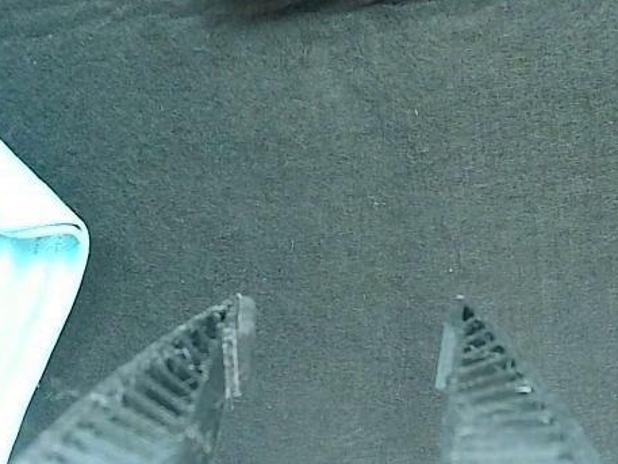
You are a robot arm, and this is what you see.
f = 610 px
Prompt: I'm checking: the dark table seen at (x=386, y=134) further than 10 cm from the camera? Return a boolean.
Response: True

Prompt: Quick one: depth of the point at (x=112, y=234)? (Unit: centimeters) Digits only.
Response: 23.7

Prompt: Taking 40 cm as the threshold, is the point at (x=605, y=444) beyond it from the camera? Return a boolean.
Response: False

